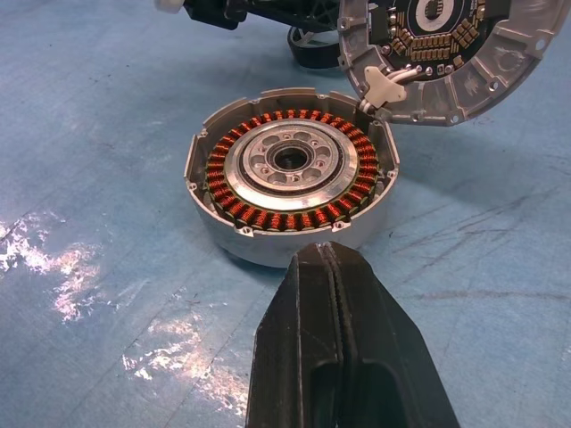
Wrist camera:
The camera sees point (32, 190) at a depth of 20 centimeters.
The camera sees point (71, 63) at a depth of 29 centimeters.
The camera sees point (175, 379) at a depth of 14 centimeters.
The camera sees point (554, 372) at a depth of 13 centimeters.
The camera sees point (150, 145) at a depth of 22 centimeters.
